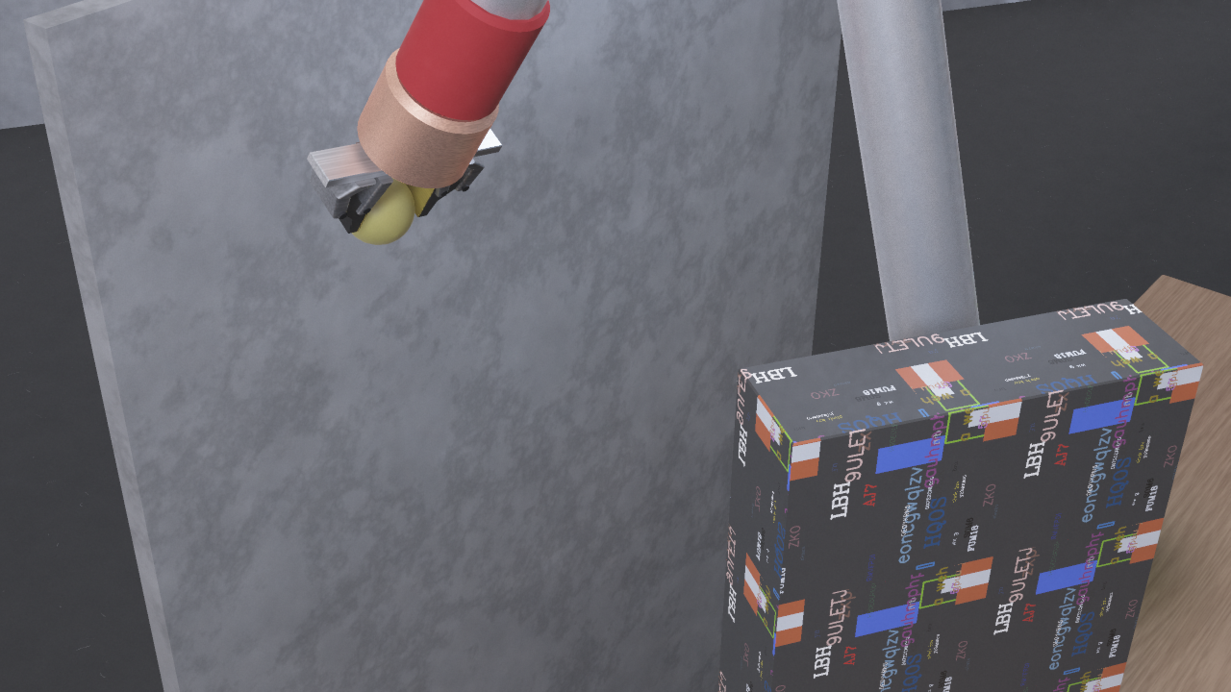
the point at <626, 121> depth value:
1.24 meters
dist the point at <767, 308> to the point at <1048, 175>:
1.95 meters
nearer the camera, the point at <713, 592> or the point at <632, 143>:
the point at <632, 143>
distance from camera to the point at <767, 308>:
1.56 meters
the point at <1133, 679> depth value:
0.94 meters
